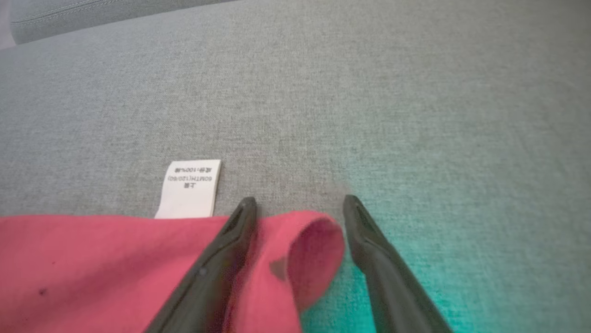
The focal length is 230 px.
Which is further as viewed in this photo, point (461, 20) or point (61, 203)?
point (461, 20)

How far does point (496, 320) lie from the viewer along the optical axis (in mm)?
81

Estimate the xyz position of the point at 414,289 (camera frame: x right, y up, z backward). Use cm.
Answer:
(3.3, -2.9, -6.3)

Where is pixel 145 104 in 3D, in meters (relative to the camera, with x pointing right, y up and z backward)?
(-0.091, 0.049, -0.136)

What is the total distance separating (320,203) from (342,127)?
4.2 centimetres

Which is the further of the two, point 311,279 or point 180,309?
point 311,279

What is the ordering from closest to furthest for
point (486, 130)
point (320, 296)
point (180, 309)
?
1. point (180, 309)
2. point (320, 296)
3. point (486, 130)

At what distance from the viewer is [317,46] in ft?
0.47

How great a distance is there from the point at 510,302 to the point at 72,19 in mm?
557

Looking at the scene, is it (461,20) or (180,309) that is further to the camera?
(461,20)

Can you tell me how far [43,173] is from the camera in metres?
0.12

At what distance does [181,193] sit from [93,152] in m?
0.07

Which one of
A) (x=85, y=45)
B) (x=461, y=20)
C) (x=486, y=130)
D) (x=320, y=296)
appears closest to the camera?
(x=320, y=296)

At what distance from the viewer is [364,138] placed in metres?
0.11

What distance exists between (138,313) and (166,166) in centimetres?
6.7

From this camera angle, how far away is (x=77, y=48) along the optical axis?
0.592ft

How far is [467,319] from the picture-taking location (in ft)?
0.27

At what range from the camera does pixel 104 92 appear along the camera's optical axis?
0.480ft

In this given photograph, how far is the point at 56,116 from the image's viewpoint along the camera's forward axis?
0.467ft

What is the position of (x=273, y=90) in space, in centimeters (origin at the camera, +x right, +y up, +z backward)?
(-1.2, 5.4, -13.0)

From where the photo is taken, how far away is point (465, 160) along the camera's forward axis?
0.10 m

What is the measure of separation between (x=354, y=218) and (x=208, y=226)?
6.2 cm

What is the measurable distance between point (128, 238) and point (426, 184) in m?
0.13
